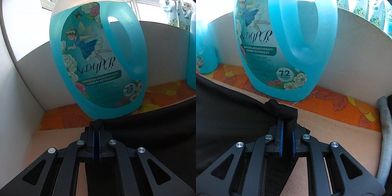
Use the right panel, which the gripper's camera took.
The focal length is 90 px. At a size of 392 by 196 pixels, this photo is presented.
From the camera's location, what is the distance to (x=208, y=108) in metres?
0.13

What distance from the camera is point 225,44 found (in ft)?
0.64

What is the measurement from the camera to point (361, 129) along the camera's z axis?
147 millimetres

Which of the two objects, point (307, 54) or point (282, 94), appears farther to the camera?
point (282, 94)

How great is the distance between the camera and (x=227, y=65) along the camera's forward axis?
25.9cm

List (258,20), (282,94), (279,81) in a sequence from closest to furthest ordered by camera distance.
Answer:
1. (258,20)
2. (279,81)
3. (282,94)

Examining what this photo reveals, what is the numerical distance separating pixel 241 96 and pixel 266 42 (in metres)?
0.09

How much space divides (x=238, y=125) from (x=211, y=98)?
4.16 inches

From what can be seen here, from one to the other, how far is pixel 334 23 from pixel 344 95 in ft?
0.56

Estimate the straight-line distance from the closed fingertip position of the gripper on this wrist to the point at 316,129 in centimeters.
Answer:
5.4

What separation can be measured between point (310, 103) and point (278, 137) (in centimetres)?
11.6

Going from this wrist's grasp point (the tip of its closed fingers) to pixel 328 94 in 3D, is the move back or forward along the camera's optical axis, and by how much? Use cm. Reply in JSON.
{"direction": "forward", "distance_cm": 7.3}

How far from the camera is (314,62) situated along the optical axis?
0.12m

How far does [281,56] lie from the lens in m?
0.11

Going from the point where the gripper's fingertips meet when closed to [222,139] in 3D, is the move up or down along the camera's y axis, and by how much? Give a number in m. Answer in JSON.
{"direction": "down", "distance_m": 0.034}

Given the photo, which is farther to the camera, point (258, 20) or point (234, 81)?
point (234, 81)

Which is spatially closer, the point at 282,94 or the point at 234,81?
the point at 282,94

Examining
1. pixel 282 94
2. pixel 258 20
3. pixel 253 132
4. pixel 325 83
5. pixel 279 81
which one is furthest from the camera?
pixel 325 83

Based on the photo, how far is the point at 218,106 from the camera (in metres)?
0.13

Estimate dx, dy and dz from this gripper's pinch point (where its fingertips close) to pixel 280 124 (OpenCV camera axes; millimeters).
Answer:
(-3, -4, -35)

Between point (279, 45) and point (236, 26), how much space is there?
0.282 ft

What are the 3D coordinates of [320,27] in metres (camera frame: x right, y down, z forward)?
(0.034, -0.083, 0.085)

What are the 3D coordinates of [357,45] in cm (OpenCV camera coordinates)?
(11.7, -9.2, 11.6)

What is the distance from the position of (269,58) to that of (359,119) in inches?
8.31

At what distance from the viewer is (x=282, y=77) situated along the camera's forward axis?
137 millimetres

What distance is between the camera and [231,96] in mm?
136

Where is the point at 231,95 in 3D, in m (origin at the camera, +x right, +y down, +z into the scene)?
(-0.109, -0.004, 0.137)
